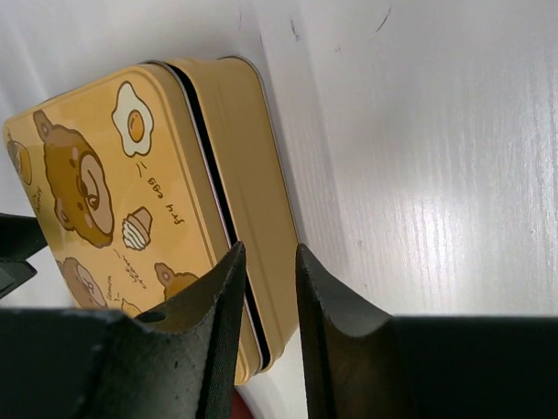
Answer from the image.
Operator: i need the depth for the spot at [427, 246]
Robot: 7.9 inches
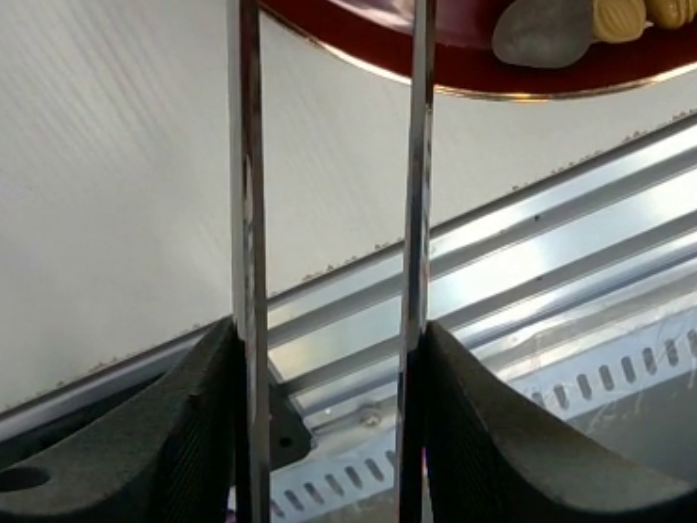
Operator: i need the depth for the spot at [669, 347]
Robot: 13.8 inches
